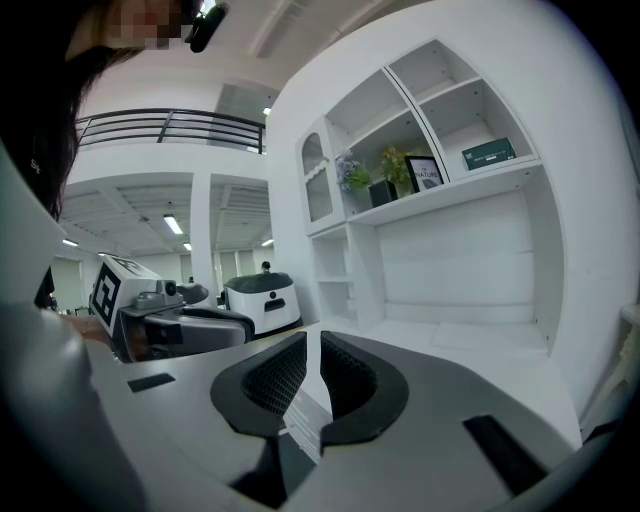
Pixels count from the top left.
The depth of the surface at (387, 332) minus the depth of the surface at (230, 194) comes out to -167.5 centimetres.
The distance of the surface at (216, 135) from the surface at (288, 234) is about 208.2 centimetres.
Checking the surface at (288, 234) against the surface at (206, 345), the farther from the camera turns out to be the surface at (288, 234).
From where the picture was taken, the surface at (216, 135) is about 171.0 centimetres away.
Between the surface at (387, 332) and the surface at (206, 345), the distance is 68.6 centimetres.
